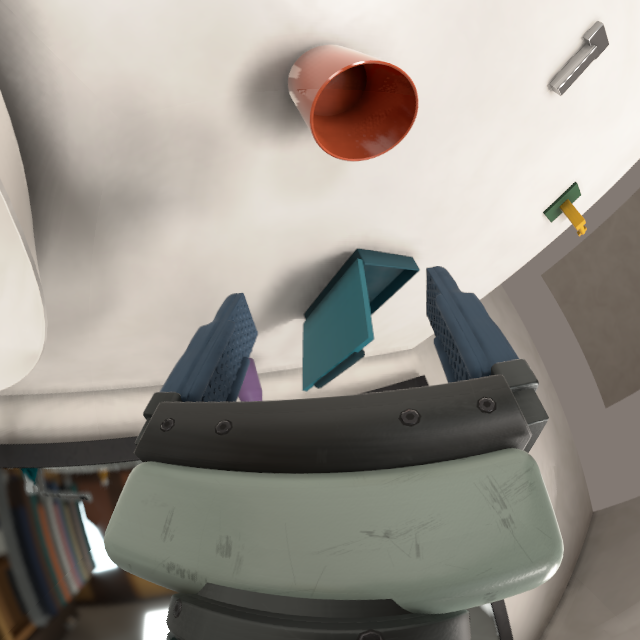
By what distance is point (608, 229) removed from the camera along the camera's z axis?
301.9 centimetres

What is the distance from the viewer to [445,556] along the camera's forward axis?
0.03 meters

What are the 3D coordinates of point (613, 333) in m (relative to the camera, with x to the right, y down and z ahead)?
(4.818, 0.222, 3.102)

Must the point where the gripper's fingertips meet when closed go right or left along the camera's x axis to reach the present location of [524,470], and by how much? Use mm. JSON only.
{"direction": "right", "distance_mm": 29}

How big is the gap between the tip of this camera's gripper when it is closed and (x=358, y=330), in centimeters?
20.0

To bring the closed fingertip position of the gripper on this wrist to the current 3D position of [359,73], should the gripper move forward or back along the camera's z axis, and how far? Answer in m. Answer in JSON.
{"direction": "forward", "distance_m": 0.021}

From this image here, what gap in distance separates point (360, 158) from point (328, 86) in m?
0.07

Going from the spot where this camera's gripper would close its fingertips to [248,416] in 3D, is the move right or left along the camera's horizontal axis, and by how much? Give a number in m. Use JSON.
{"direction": "left", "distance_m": 0.026}

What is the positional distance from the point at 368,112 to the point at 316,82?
0.257ft

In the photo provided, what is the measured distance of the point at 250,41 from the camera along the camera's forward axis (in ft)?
0.45

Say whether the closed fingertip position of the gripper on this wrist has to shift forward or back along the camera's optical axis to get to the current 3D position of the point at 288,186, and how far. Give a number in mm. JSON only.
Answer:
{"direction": "forward", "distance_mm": 122}

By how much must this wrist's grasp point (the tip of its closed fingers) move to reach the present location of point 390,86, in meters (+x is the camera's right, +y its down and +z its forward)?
(0.042, -0.159, 0.008)

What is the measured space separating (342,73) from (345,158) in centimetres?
8.2

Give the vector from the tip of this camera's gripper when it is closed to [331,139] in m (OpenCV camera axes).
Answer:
(0.000, -0.123, 0.034)

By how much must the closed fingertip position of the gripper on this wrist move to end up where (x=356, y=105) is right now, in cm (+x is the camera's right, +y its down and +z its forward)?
(2.2, -17.1, 4.7)

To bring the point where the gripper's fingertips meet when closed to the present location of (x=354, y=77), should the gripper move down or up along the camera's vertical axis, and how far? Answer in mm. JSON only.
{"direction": "up", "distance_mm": 184}

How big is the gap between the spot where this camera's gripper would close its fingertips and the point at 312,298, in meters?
0.35

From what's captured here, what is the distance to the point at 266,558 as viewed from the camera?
0.04 meters

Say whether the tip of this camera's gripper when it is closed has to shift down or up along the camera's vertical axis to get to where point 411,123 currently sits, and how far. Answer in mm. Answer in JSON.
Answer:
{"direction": "up", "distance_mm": 126}

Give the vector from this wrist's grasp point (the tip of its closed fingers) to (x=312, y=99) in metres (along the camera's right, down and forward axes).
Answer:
(-0.013, -0.117, -0.018)
